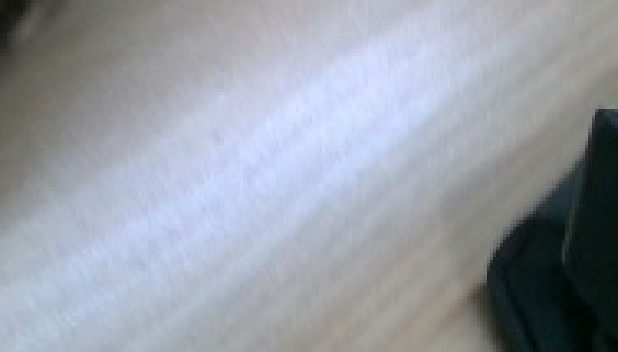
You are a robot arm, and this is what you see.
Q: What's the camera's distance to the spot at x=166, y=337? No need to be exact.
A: 0.17 m
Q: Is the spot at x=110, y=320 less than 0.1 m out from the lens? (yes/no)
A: no
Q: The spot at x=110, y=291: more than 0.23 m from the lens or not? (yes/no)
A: no
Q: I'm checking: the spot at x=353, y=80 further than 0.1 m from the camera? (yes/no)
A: yes
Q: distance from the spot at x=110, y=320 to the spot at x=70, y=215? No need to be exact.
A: 0.03 m
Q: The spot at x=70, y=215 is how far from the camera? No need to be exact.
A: 0.17 m
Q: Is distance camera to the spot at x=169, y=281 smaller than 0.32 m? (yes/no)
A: yes
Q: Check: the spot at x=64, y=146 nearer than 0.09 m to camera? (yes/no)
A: no
